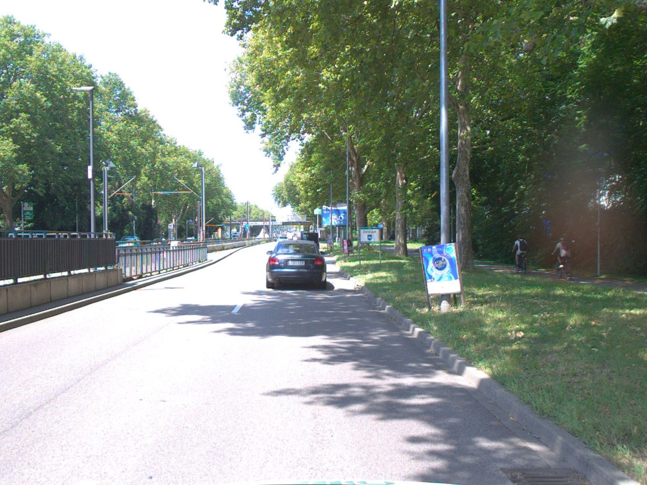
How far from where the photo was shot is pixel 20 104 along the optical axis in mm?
59557

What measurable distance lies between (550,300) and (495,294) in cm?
177

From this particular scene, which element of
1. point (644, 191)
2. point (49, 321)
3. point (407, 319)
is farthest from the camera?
point (644, 191)

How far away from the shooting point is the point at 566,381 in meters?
6.00

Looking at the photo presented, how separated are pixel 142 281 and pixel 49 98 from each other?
50.4m

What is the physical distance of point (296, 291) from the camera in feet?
59.2

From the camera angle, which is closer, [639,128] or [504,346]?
[504,346]

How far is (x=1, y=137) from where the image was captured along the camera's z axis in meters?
59.2

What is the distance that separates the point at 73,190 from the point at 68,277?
68.0 m

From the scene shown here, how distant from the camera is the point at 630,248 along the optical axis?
2940 centimetres

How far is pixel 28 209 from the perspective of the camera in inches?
2663

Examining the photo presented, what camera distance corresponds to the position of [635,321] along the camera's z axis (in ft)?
28.5

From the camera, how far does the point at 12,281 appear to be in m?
11.6

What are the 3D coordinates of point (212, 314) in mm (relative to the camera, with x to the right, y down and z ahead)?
(-2109, 1303, 12358)

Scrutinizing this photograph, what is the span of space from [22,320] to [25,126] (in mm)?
54428

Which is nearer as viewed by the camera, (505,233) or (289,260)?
(289,260)

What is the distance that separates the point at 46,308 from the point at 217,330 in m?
3.68

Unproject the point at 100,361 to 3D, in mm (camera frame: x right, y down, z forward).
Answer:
(-2645, 1348, 7683)

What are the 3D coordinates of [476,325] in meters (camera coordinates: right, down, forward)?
(2.18, 1.12, 9.36)

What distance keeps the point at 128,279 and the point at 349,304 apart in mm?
8110

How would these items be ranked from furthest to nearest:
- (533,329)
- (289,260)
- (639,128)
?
(639,128), (289,260), (533,329)

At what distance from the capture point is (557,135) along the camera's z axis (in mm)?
34478
